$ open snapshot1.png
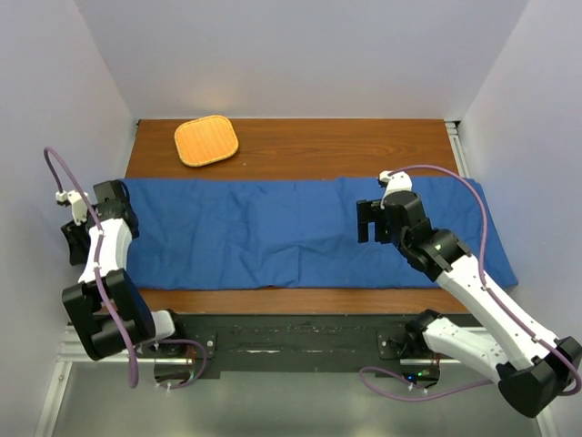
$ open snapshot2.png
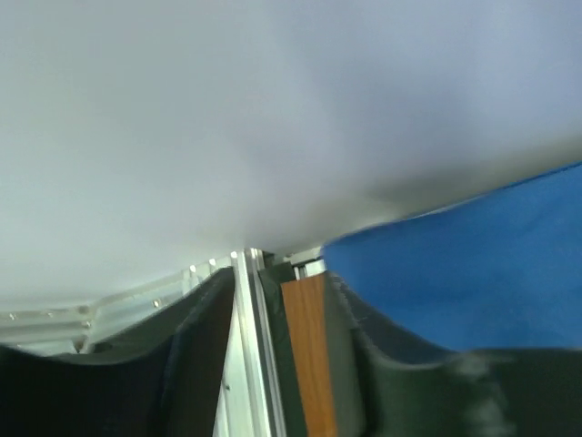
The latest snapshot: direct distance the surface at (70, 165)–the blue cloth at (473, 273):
24 centimeters
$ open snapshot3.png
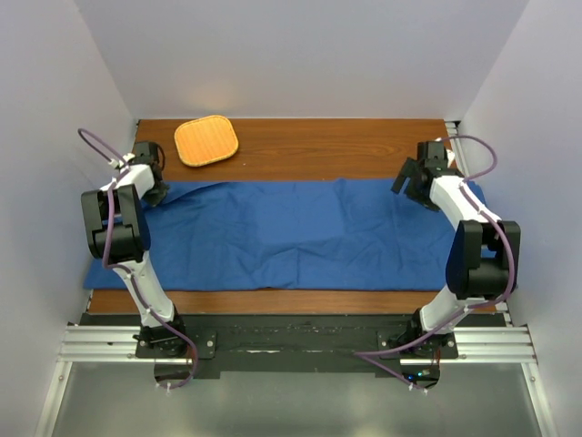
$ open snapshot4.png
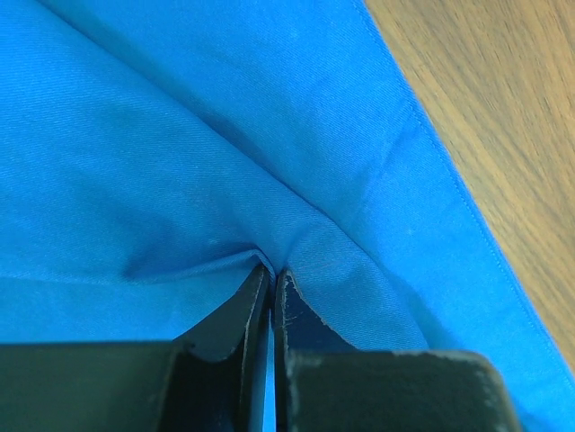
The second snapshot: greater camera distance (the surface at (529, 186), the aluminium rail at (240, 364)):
The aluminium rail at (240, 364)
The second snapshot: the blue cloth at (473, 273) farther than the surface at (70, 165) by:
9 centimeters
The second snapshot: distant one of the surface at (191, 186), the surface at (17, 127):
The surface at (191, 186)
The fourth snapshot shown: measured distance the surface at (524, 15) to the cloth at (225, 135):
12 centimeters
